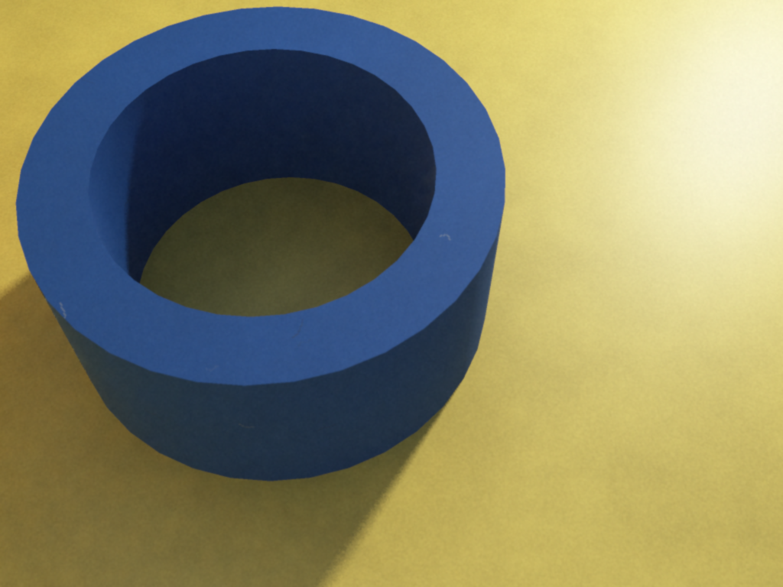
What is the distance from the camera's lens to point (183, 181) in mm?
253

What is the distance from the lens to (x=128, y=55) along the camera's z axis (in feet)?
0.747

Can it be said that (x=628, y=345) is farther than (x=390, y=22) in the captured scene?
No

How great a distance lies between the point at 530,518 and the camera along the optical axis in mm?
215

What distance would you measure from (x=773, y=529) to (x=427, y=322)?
9.6 centimetres

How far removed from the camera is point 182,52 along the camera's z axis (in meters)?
0.228

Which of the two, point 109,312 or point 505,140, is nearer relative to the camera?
point 109,312

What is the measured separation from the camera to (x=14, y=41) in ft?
0.981

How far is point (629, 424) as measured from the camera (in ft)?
0.749

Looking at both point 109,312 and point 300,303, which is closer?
point 109,312

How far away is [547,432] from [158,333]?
0.096 metres

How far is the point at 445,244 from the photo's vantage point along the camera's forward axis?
0.198 meters

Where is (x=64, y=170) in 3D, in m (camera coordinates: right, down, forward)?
(-0.072, -0.027, 0.208)

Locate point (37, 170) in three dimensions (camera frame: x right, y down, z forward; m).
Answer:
(-0.078, -0.027, 0.208)

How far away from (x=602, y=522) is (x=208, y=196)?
5.35 inches

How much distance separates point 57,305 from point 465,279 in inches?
3.22

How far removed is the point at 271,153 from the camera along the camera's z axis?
0.260 meters

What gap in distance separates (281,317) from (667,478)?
3.93 inches

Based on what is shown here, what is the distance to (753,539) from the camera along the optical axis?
0.213m

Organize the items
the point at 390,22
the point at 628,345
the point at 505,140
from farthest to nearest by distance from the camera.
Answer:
1. the point at 390,22
2. the point at 505,140
3. the point at 628,345

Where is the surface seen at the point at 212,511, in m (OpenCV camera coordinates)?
(-0.041, 0.050, 0.216)

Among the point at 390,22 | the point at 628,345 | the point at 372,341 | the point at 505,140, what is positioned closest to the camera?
the point at 372,341

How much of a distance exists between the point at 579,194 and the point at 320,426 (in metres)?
0.111
